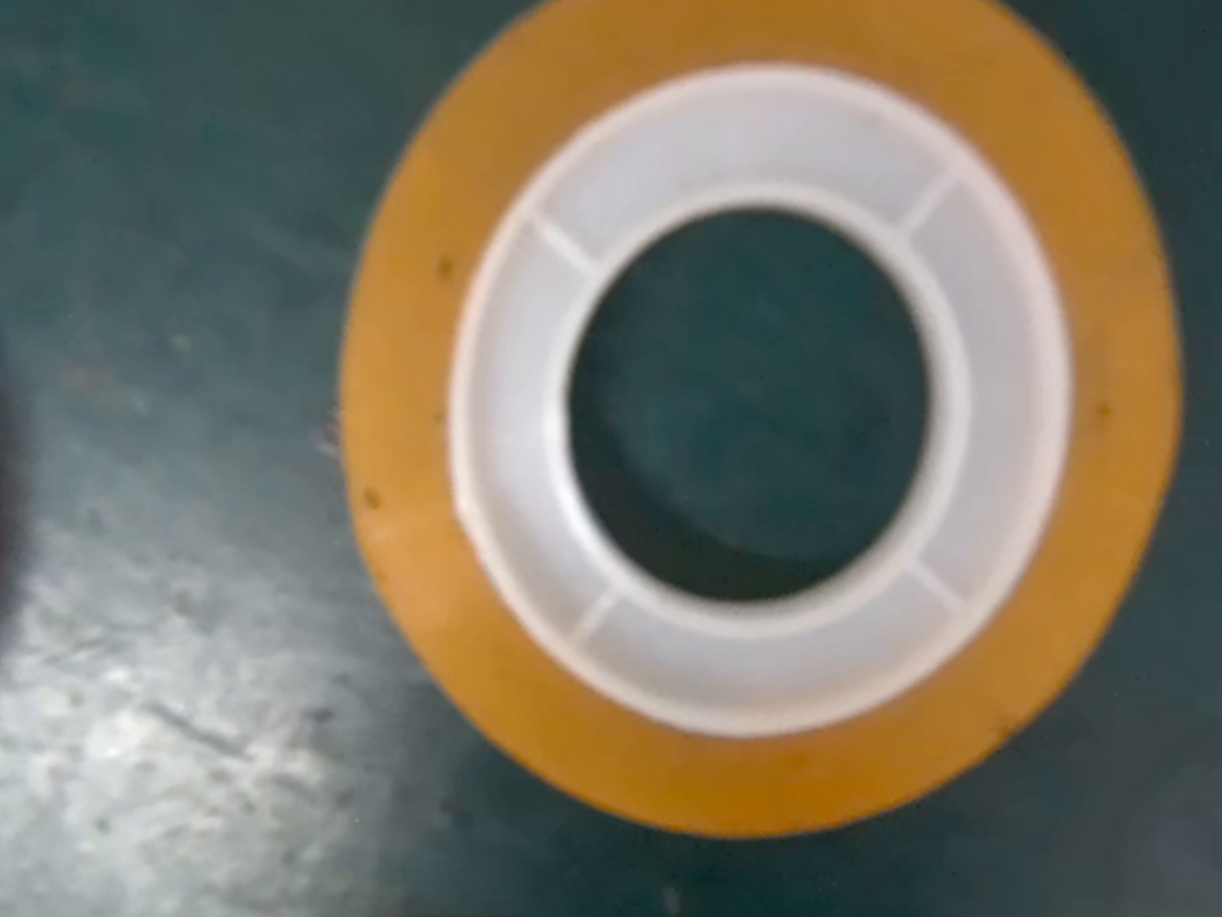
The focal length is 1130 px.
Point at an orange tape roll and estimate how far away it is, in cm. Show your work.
Location: (774, 66)
Edges: (519, 20), (1000, 742)
Apparent size = √((1000 − 519)² + (742 − 20)²) = 868 px
Actual size ≈ 5.7 cm
Distance = focal length × actual size ÷ apparent size = 1130 × 5.7 ÷ 868 = 7.4 cm
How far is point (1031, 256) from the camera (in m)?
0.076
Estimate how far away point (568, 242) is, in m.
0.076
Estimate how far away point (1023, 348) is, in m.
0.078
